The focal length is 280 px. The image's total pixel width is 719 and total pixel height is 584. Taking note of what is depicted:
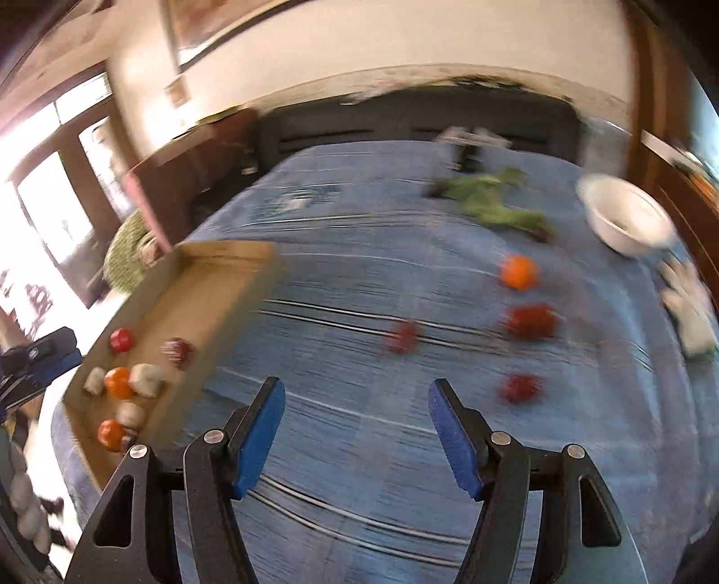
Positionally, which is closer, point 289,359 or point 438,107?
point 289,359

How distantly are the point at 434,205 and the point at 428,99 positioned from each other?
3.424 feet

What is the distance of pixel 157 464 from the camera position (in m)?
0.058

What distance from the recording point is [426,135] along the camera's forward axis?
1031 mm

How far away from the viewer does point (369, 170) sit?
46.1 cm

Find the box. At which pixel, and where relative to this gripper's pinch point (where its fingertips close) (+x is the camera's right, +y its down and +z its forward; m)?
[216,296], offset (-0.160, -0.052, 0.160)

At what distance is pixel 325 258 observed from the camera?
299 mm

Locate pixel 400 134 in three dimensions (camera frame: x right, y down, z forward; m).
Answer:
(0.211, -0.808, 1.078)

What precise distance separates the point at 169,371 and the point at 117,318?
0.143m

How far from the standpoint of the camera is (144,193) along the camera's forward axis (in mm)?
1021

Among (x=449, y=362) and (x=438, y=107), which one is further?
(x=438, y=107)

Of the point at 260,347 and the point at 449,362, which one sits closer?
the point at 449,362

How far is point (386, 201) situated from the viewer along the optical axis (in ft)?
1.189

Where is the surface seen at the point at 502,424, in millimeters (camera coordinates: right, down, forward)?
(96, 75, 151)

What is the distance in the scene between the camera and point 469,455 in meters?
0.067

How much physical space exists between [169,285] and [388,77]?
1470 millimetres

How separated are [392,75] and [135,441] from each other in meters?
1.657

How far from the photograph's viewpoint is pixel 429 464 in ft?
0.480

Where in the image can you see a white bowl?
(627, 220)
